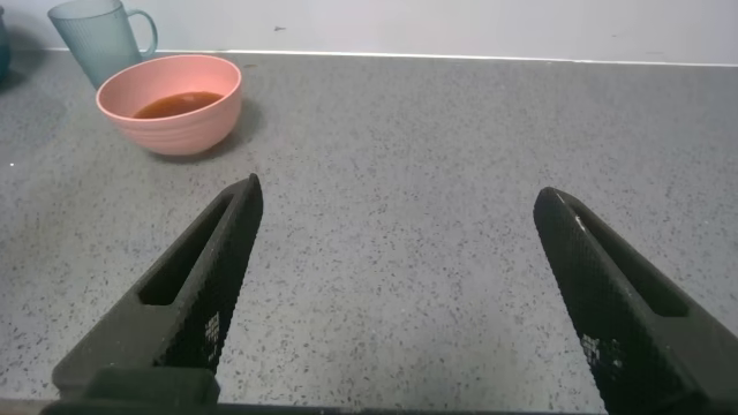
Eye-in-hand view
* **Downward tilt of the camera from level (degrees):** 44°
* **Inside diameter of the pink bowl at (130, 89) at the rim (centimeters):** 13.6 cm
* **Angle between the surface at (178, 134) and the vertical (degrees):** 19°
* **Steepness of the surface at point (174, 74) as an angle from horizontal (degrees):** 72°
